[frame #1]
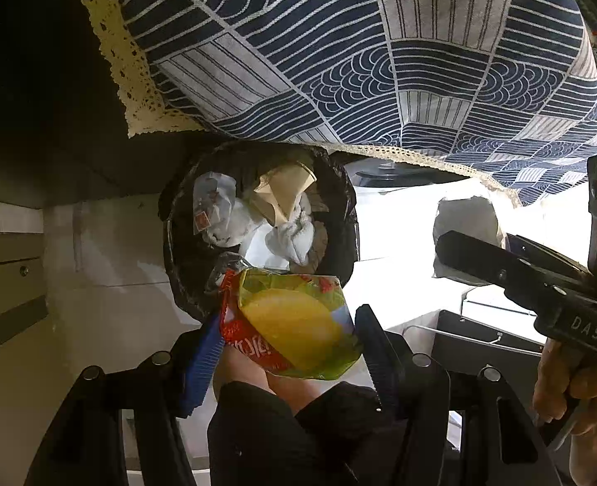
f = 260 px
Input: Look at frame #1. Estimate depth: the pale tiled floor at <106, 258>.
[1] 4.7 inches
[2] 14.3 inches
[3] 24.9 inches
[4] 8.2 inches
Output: [3]
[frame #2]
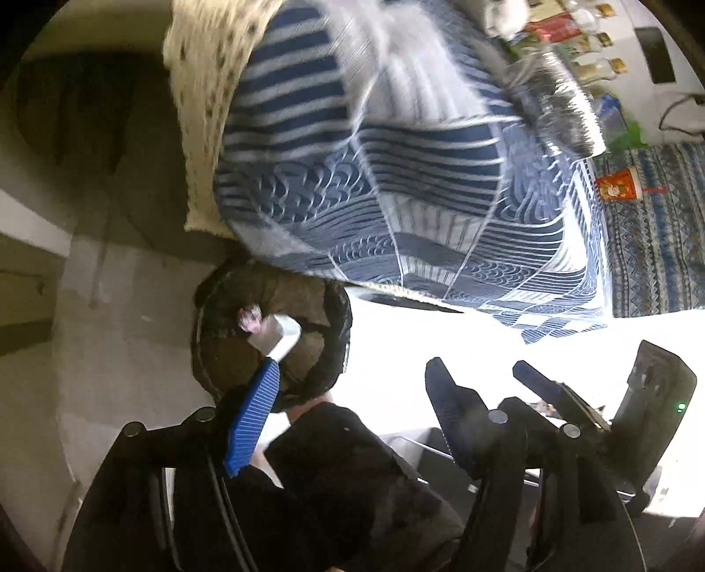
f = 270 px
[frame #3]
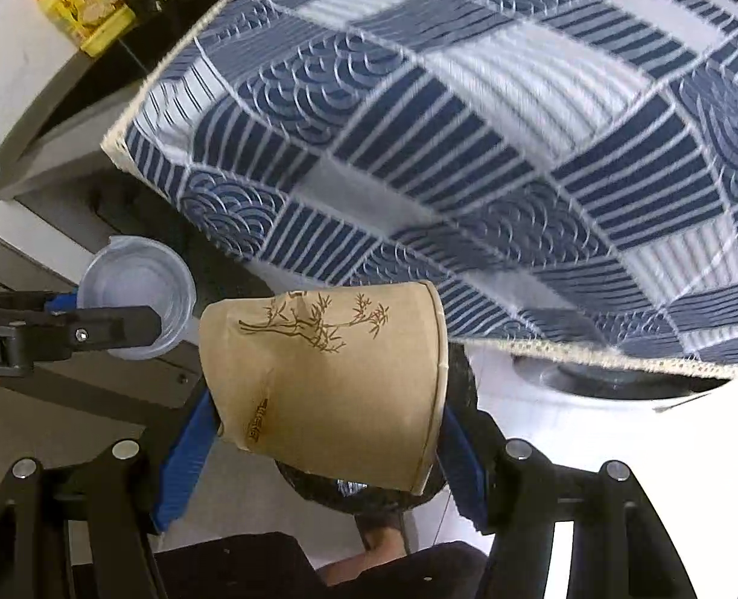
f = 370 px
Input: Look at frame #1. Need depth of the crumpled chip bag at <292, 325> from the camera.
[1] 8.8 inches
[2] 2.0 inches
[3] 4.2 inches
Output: [3]
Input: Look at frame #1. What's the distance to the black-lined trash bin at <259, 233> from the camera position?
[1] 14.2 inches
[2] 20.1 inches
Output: [1]
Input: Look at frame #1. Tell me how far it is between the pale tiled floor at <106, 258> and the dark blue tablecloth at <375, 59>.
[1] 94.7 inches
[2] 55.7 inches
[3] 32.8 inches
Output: [3]
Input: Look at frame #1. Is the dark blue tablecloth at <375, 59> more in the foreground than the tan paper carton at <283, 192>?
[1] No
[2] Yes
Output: [2]
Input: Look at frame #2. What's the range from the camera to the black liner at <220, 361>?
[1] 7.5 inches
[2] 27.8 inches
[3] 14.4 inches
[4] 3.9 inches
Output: [3]
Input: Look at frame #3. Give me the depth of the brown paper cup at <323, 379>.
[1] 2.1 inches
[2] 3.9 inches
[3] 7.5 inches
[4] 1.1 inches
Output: [2]
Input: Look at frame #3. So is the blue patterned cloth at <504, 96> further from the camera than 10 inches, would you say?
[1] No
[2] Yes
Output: [1]
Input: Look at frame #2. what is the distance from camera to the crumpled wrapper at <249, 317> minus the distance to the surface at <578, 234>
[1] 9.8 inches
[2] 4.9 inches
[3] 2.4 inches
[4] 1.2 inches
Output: [1]
